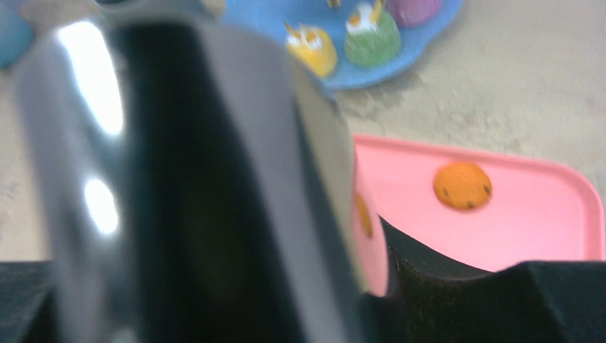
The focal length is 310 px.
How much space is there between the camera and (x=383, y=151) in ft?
0.910

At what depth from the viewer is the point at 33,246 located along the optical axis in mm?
320

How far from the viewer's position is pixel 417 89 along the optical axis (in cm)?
29.5

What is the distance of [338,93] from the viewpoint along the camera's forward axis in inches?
12.21

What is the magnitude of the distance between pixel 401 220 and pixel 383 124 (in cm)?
9.2

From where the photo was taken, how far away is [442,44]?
30.6 cm

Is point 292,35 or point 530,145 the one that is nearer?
point 530,145

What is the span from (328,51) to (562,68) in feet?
0.688

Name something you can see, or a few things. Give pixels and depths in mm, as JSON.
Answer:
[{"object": "yellow cupcake", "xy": [312, 46], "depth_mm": 288}, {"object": "orange cookie", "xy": [463, 185], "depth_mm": 248}]

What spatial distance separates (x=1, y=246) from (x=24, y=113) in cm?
17.2

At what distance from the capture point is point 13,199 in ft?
1.142

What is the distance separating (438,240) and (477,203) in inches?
1.65

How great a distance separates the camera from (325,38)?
292 millimetres

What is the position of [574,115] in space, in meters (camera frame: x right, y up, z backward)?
(0.224, 0.052, -0.258)

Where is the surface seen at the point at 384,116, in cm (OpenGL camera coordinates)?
(7.1, 5.7, -29.2)

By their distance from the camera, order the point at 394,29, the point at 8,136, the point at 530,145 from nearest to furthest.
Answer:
the point at 530,145, the point at 394,29, the point at 8,136

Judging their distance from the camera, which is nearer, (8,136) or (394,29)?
(394,29)

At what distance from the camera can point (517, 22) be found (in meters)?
0.298
